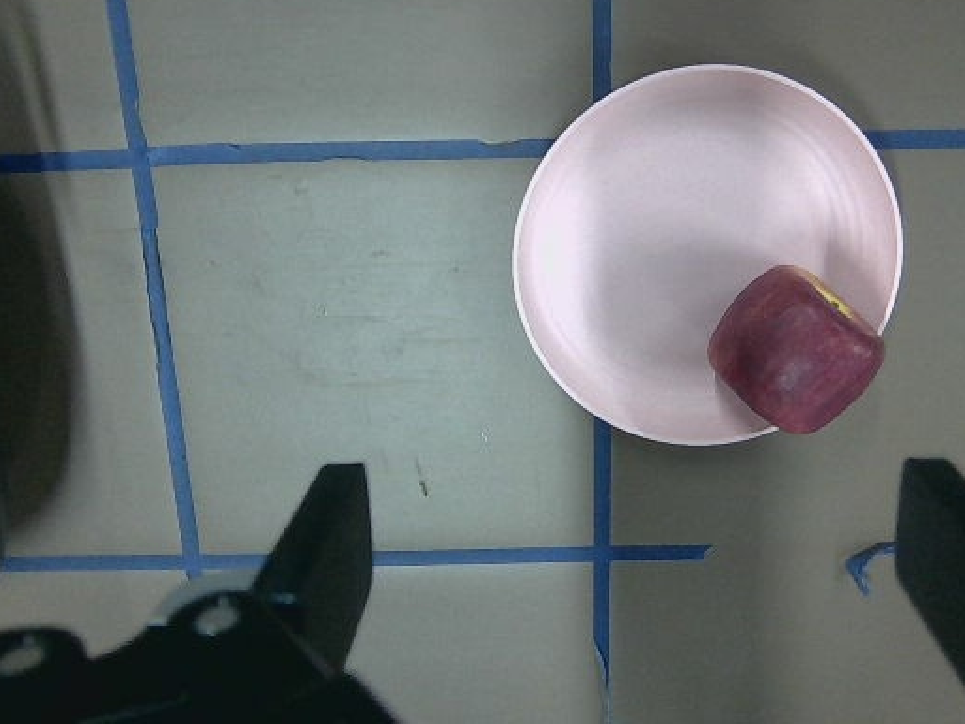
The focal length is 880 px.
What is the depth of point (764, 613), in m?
0.527
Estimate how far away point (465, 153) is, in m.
0.455
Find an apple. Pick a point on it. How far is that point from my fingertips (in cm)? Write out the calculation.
Where the fingertips would meet: pixel (631, 483), depth ≈ 15.9 cm
Apple: pixel (792, 348), depth ≈ 40.5 cm
Ahead = object depth - fingertip depth = 40.5 - 15.9 = 24.6 cm
Right of the fingertips ≈ 9.2 cm
Down from the fingertips ≈ -0.2 cm
Straight-line distance = √(ahead² + right² + down²) = √(24.6² + 9.2² + (-0.2)²) = 26.3 cm
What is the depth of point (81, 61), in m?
0.440
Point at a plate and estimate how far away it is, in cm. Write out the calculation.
Location: (700, 177)
Opposite edges: (557, 382), (847, 117)
Size in the image = √((847 - 557)² + (382 - 117)²) = 393 px
Real size ≈ 19.5 cm
Depth = focal length · real size / size in the image = 880 · 19.5 / 393 = 43.7 cm
